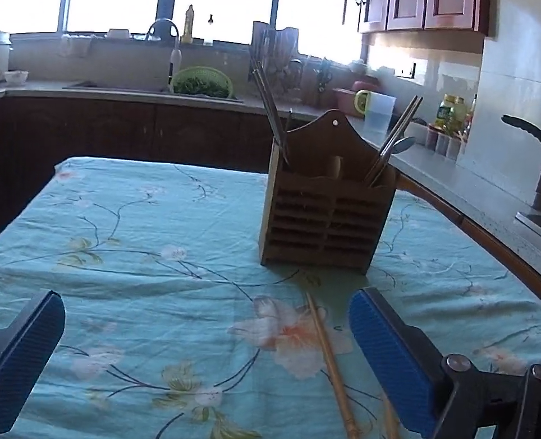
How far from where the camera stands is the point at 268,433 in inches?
8.38

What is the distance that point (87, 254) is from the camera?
0.352 metres

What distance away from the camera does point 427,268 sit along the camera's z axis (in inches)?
18.73

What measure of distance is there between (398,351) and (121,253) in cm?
35.1

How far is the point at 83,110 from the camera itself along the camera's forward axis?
121.7 cm

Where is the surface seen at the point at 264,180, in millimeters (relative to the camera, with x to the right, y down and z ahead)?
(-11, -77, 681)

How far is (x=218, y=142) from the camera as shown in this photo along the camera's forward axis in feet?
4.675

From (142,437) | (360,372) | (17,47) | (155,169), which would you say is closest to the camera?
(142,437)

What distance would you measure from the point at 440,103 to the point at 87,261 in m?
1.522

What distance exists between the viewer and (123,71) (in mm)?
1635

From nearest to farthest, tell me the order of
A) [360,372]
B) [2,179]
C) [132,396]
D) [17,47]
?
[132,396] → [360,372] → [2,179] → [17,47]

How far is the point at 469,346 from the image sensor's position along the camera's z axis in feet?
1.076

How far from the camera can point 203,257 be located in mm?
401

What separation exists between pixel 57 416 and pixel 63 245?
23.4 cm

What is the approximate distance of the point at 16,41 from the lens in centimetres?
138.8

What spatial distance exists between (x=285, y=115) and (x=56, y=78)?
1287 mm

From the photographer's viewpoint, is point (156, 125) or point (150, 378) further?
point (156, 125)

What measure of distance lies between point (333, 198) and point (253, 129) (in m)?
1.115

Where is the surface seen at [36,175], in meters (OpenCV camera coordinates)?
(-1.026, -0.182, 1.274)

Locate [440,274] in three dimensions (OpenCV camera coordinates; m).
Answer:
(0.253, 0.083, 0.466)

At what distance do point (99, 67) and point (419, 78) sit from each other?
1.723 m

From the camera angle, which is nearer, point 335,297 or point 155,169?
point 335,297

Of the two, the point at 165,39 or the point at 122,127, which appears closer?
the point at 122,127
